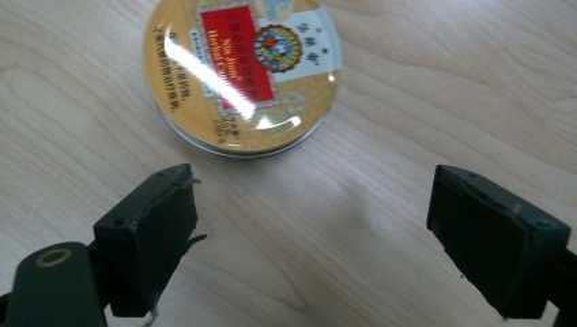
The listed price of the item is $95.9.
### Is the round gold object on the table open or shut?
It is shut.

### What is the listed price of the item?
The listed price is $95.9.

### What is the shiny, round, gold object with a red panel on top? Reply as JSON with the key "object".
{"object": "tin"}

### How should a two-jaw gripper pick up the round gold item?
Grip it gently by opposite sides.

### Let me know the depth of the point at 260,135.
9.9 cm

